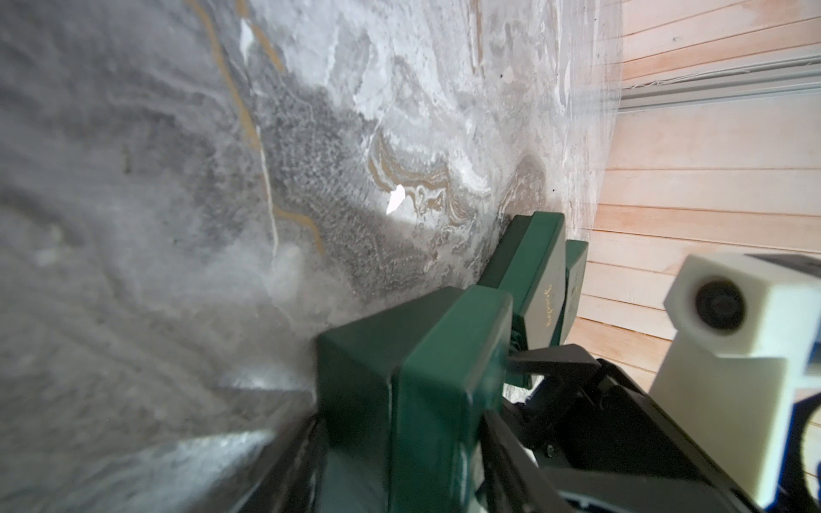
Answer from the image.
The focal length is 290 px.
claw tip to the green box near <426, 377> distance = 1.2 inches
